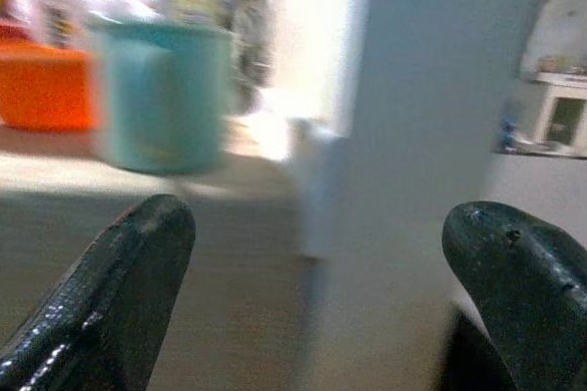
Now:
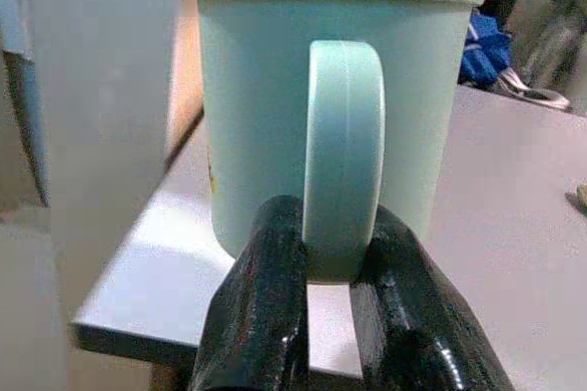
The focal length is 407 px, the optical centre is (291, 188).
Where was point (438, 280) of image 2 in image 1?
on the gripper
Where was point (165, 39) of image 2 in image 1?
hidden
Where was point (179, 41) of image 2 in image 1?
hidden
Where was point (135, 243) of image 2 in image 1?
out of view
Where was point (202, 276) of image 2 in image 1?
out of view
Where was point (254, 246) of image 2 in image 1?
on the gripper
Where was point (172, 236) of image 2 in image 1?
out of view
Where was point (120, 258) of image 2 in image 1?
out of view
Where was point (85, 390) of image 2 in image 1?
out of view
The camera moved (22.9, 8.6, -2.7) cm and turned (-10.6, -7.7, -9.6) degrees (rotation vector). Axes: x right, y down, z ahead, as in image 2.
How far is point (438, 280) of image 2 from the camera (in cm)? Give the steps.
Same point in image 1: it moves with the camera, so can't triangulate
Depth ≈ 6.5 cm
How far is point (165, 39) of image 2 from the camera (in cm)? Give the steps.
Same point in image 1: hidden, so can't triangulate
Depth ≈ 24.3 cm
